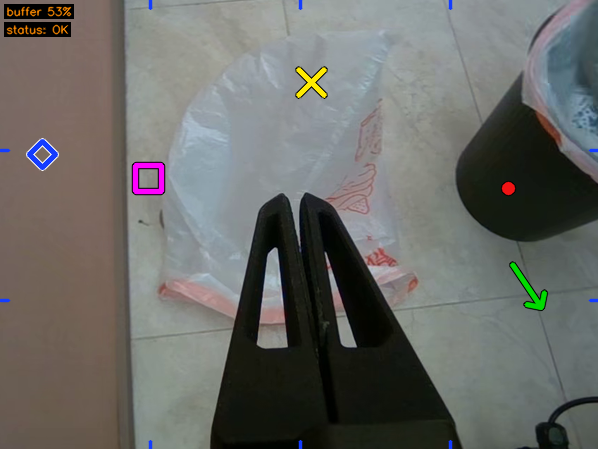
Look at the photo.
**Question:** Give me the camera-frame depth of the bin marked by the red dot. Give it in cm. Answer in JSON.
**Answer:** {"estimate_cm": 65.7}

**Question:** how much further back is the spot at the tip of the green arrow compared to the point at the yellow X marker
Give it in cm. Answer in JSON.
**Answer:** {"estimate_cm": 23.4}

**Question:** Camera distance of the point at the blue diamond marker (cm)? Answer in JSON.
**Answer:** {"estimate_cm": 41.6}

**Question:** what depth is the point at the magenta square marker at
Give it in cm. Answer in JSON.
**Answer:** {"estimate_cm": 74.6}

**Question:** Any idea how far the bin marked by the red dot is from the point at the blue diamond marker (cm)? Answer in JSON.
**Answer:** {"estimate_cm": 58.2}

